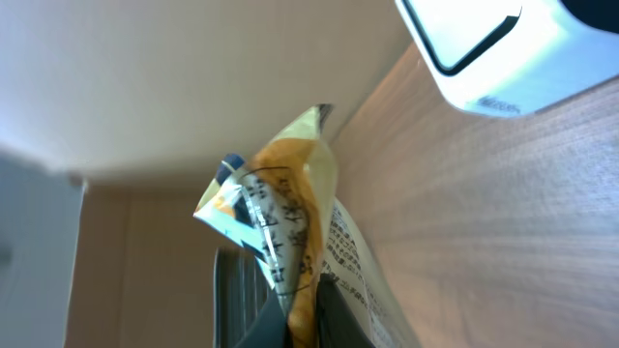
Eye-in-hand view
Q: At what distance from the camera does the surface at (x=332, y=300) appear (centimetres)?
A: The camera is 7.4 centimetres from the surface at (x=332, y=300).
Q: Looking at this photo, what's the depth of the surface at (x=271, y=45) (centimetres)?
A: I'd estimate 38.2 centimetres.
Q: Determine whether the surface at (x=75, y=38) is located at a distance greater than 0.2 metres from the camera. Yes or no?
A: Yes.
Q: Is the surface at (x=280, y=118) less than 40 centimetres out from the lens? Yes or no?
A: No.
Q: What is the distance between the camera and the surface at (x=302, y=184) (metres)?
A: Depth: 0.078 metres.
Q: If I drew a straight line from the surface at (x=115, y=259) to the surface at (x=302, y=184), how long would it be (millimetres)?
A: 1026 millimetres or so.
